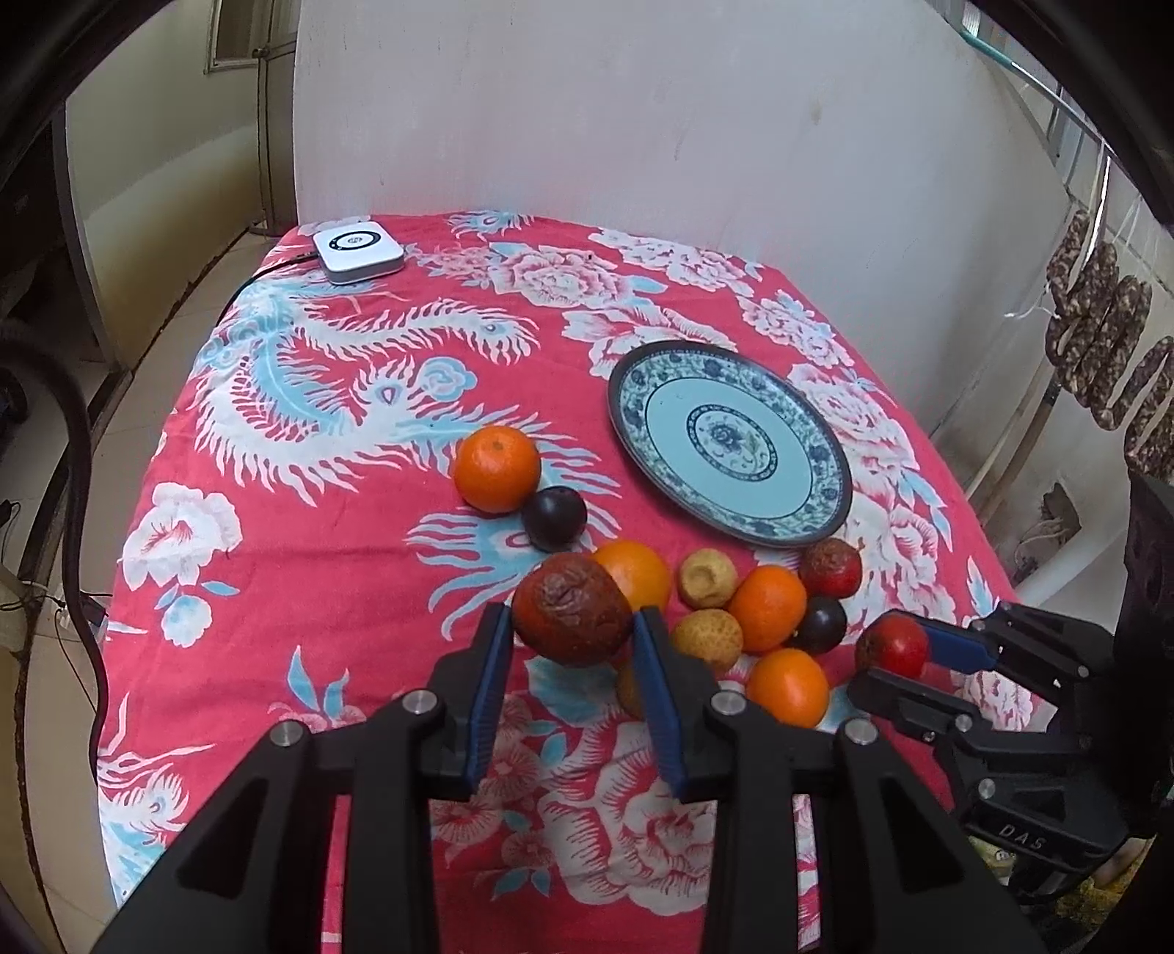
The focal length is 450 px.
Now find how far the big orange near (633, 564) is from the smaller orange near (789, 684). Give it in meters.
Looks like 0.071 m.
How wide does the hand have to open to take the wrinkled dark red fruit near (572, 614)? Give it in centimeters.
Around 2.8 cm, I'd say.
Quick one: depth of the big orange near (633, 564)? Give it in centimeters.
The big orange near (633, 564) sits about 14.8 cm away.
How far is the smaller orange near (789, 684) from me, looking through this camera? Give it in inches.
It's about 5.3 in away.
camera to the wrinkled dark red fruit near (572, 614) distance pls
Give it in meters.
0.109 m, roughly.
